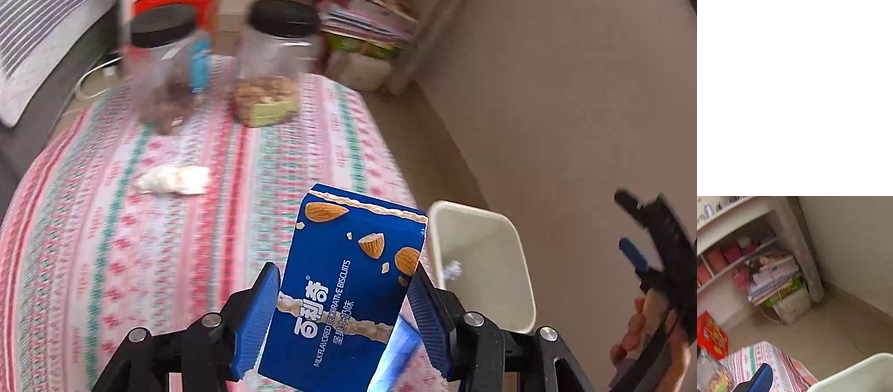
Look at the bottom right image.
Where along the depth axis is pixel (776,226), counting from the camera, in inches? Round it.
About 38 in from the camera.
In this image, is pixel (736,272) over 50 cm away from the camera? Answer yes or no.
yes
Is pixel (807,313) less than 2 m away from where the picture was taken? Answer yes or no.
yes
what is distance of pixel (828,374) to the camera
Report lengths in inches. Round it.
The depth is 25 in.
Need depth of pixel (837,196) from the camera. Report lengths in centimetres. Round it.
It's 55 cm away.
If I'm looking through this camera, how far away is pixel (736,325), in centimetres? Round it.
Its depth is about 134 cm.
